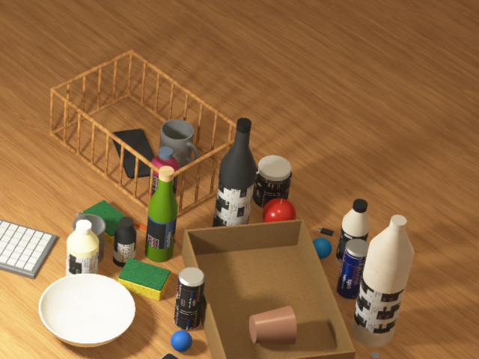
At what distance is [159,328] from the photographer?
2890 millimetres

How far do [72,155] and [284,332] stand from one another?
28.32 inches

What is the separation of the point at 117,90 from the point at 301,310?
80.3 centimetres

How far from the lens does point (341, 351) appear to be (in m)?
2.866

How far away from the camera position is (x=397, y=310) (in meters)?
2.865

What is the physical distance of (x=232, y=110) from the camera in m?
3.443

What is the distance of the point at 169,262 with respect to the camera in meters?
3.033

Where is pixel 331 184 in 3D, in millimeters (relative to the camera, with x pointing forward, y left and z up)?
(3277, -209, -11)

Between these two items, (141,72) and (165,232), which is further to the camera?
(141,72)

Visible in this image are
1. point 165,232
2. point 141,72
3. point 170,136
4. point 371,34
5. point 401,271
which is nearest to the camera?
point 401,271

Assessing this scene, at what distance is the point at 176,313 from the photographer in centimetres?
287.6

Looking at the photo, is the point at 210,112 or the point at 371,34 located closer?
the point at 210,112

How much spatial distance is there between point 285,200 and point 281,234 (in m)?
0.088

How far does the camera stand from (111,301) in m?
2.903

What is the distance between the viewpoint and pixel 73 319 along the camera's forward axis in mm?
2878

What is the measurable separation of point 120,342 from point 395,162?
2.834 ft

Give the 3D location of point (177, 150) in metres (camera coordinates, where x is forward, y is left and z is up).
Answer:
(3.230, 0.140, 0.065)
